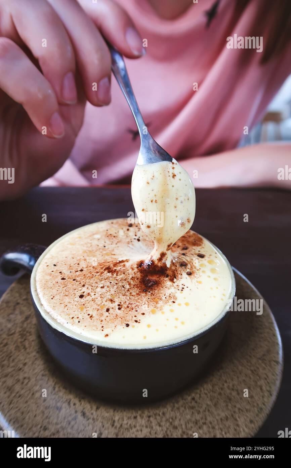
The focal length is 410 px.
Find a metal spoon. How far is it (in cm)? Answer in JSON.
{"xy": [146, 138], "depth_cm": 18.7}
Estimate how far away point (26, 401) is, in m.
0.151
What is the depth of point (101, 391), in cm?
15.1
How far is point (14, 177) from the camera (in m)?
0.276
